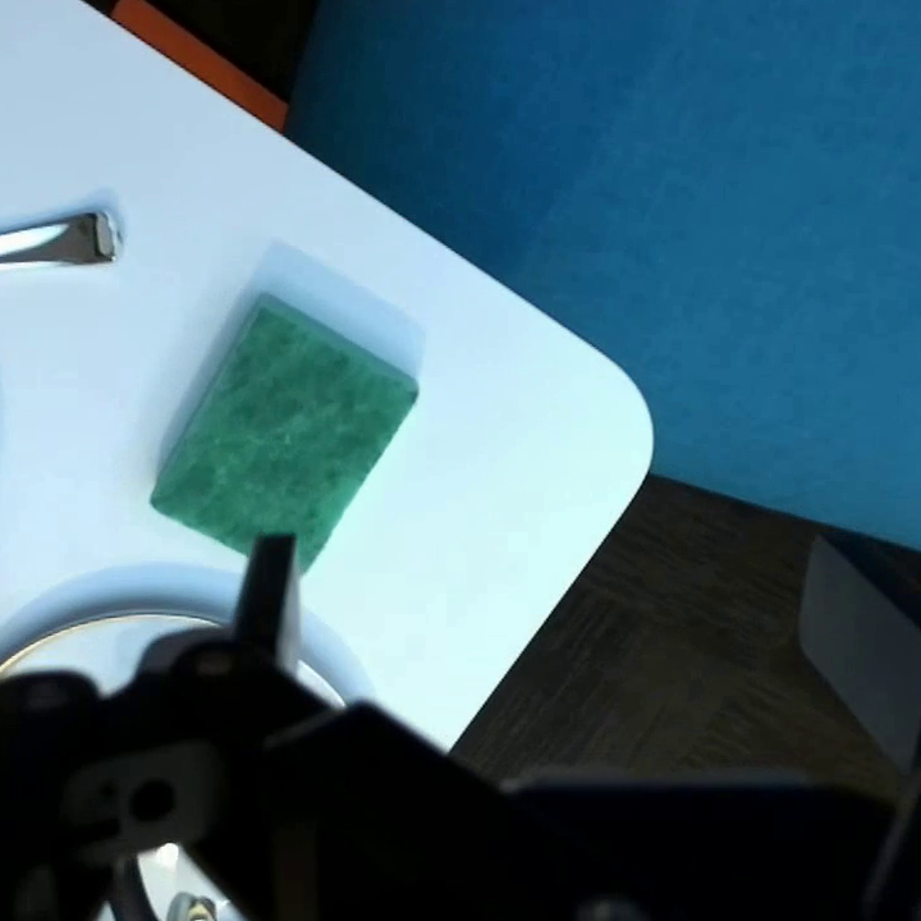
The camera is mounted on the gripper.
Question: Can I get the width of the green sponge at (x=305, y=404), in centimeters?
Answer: About 5.8 cm.

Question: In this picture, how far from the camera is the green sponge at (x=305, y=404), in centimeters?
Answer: About 30.4 cm.

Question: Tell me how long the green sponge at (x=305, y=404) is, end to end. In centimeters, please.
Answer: About 8.1 cm.

